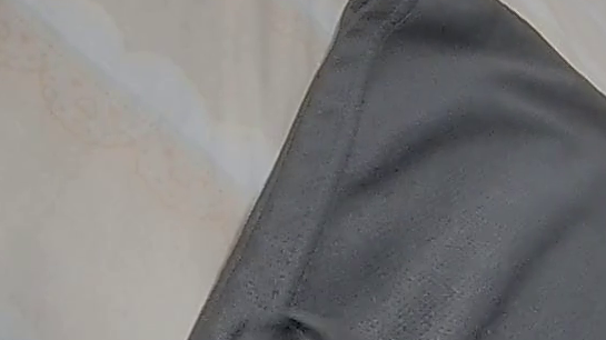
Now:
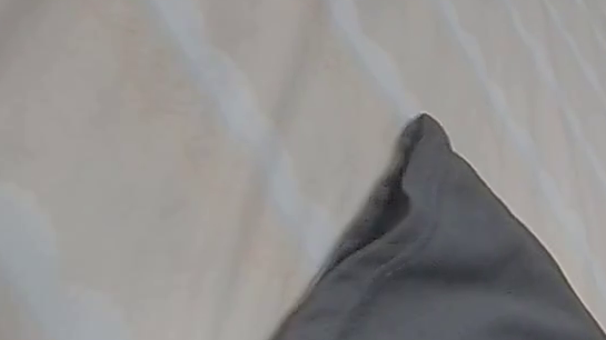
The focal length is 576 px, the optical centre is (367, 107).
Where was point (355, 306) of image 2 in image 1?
[372, 52]
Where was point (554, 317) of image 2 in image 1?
[545, 71]
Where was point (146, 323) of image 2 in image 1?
[206, 78]
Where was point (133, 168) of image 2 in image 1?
out of view
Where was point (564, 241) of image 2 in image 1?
[537, 22]
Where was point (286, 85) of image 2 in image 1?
out of view
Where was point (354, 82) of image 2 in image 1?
out of view
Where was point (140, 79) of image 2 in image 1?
out of view
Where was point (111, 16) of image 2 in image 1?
out of view
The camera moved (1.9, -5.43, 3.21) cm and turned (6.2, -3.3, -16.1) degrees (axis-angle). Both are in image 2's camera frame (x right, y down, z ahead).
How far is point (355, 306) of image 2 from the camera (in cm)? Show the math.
In image 1: (372, 52)
Lens distortion: small
Without the rotation = (372, 52) rotated by (-6.2, 3.3, 16.1) degrees = (411, 122)
Shift in y = 122 − 306 = -184 px
Pixels from centre = 122 − 107 = 15 px
Depth = (focal length × move down − pixels from centre × move ahead) / shift = (576 × (-5.43) − 15 × 3.21) / (-184) = (-3127.68 − 48.15) / (-184) = -3175.83 / (-184) = 17.3 cm
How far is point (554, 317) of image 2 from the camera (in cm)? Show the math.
In image 1: (545, 71)
Lens distortion: too large to triangulate
Depth by eye ≈ 24.5 cm
